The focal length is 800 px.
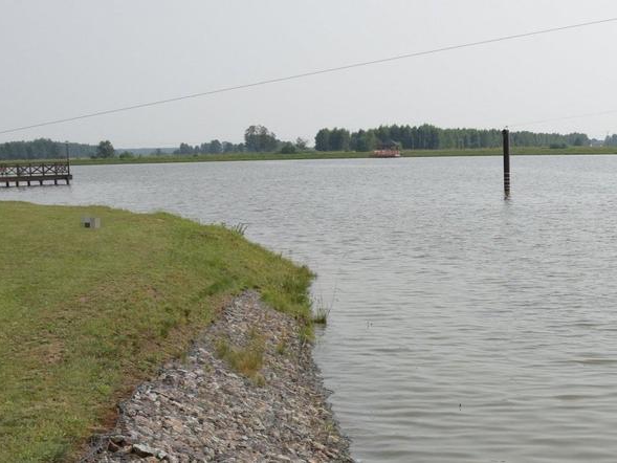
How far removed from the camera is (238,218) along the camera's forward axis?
53.0 metres

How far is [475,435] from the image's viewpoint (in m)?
12.9

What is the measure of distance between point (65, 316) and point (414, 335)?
8.90 meters

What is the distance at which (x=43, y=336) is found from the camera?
13082 millimetres

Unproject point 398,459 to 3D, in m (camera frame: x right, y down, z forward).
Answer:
(1.35, 3.40, 12.04)

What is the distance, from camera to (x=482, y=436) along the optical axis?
1283 cm

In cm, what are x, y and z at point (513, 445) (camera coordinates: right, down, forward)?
(316, 330, 1244)

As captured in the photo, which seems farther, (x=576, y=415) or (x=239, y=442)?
(x=576, y=415)

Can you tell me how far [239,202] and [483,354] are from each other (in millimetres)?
53054

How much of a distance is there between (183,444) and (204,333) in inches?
231

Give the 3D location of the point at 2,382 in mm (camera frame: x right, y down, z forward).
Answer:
(-4177, 2067, 10912)

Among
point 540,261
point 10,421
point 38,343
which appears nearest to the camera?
point 10,421

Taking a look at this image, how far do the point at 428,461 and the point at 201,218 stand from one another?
41.9 metres

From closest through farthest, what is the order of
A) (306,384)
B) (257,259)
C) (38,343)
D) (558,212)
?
1. (38,343)
2. (306,384)
3. (257,259)
4. (558,212)

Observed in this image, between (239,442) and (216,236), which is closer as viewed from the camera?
(239,442)

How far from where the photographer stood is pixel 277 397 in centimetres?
1373

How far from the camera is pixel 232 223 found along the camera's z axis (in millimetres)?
48801

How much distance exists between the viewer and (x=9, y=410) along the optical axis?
390 inches

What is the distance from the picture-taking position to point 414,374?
54.0 feet

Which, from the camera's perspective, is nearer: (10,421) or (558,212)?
(10,421)

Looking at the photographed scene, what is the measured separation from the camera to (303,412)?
13.5m

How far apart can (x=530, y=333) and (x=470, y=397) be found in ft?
18.2

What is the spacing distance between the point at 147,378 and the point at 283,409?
7.73 feet
